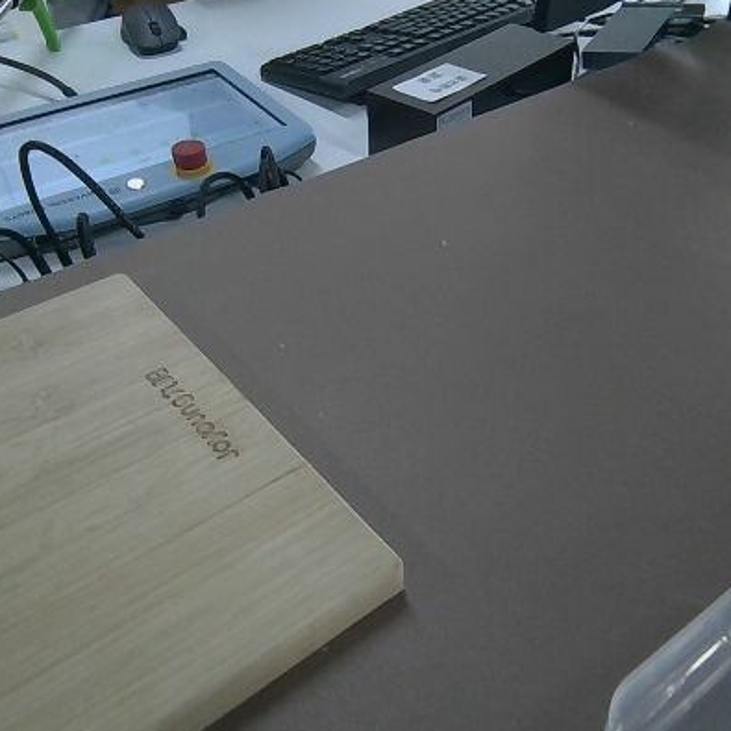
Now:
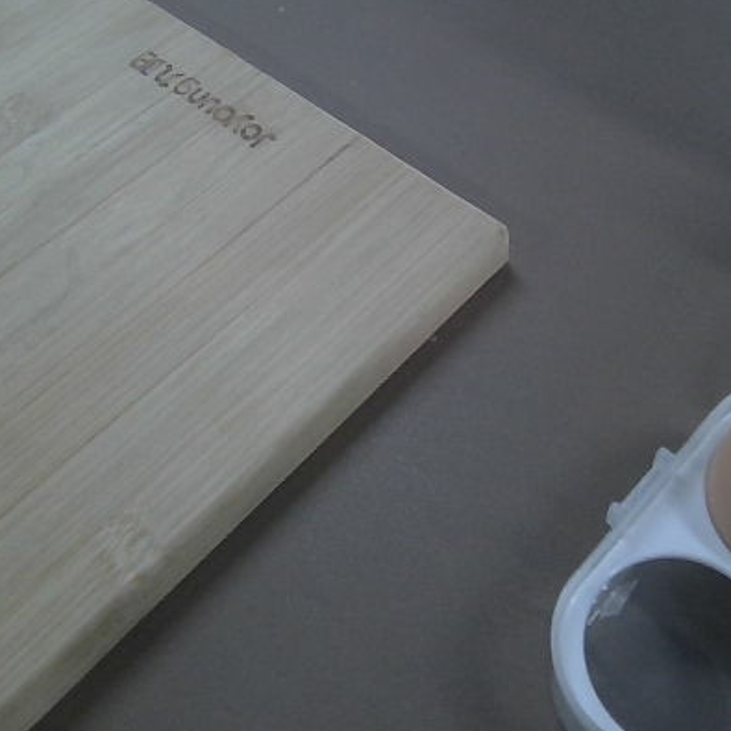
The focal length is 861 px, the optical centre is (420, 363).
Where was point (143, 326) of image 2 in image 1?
[85, 598]
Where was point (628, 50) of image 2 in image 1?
[548, 423]
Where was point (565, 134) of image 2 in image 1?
[480, 485]
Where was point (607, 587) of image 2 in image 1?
out of view
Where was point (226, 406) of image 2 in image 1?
[130, 680]
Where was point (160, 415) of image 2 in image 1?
[74, 678]
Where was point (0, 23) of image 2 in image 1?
[59, 326]
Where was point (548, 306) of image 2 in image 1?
[428, 635]
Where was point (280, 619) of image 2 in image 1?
out of view
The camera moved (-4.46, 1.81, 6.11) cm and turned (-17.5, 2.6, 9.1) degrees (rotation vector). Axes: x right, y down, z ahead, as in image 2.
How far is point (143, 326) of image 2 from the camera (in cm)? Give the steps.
In image 1: (85, 598)
Lens distortion: small
With the camera's turn undone = (85, 598) rotated by (17.5, -2.6, -9.1) degrees = (75, 383)
Parallax in x = 75 - 143 = -68 px
Pixels from centre = 75 - 420 = -345 px
Depth = (focal length × move right - pixels from centre × move ahead) / parallax = (861 × (-4.46) - (-345) × 6.11) / (-68) = (-3840.06 - (-2107.95)) / (-68) = -1732.11 / (-68) = 25.5 cm
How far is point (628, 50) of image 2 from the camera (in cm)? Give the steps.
In image 1: (548, 423)
Lens distortion: small
With the camera's turn undone = (548, 423) rotated by (17.5, -2.6, -9.1) degrees = (498, 139)
Parallax in x = 498 - 628 = -130 px
Pixels from centre = 498 - 420 = 78 px
Depth = (focal length × move right - pixels from centre × move ahead) / parallax = (861 × (-4.46) - 78 × 6.11) / (-130) = (-3840.06 - 476.58) / (-130) = -4316.64 / (-130) = 33.2 cm
